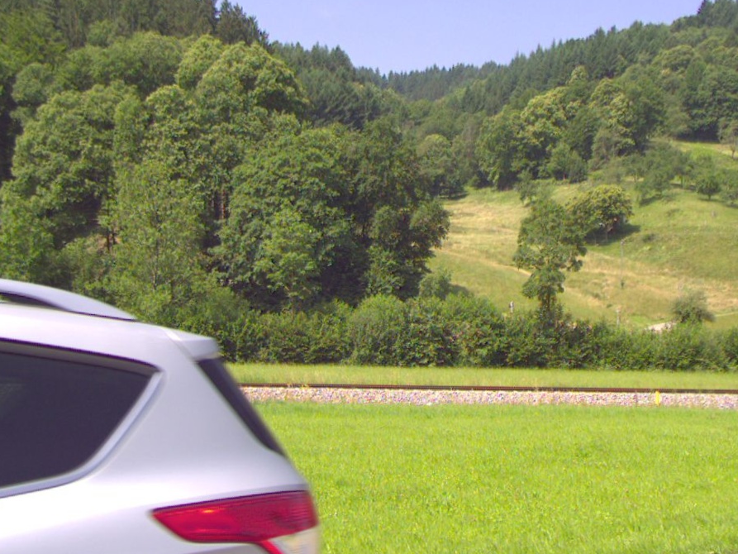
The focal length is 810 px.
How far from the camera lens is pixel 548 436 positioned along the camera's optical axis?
19.6 meters

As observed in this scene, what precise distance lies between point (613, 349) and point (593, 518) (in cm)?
6554

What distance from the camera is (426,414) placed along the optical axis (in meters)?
2.33

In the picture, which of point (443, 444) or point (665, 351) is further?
point (665, 351)

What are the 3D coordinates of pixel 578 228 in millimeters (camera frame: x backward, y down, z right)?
(-72805, -3876, 18013)

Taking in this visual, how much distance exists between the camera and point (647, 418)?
82.3 ft

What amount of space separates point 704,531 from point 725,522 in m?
0.39

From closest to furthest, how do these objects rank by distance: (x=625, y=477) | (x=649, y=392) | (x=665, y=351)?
(x=625, y=477) → (x=649, y=392) → (x=665, y=351)

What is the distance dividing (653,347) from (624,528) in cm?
6660

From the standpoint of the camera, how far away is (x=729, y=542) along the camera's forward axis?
726cm

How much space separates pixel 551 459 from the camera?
52.6 feet

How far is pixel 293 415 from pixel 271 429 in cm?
6

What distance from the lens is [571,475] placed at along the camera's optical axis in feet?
46.3

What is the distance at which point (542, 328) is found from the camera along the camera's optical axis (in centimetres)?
7292

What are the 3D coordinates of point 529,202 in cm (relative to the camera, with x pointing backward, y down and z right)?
(-7492, -622, 1417)

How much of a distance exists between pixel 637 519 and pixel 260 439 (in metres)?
8.80

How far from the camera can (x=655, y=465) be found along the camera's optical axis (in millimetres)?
15580

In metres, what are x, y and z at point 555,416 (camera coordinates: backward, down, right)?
(-24.77, 4.08, 5.64)

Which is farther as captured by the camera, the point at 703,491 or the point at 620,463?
the point at 620,463

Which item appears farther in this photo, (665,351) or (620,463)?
(665,351)

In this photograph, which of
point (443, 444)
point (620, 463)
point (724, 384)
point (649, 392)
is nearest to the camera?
point (443, 444)

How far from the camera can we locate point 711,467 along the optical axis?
15.2m

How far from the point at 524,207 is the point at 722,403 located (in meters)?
44.0
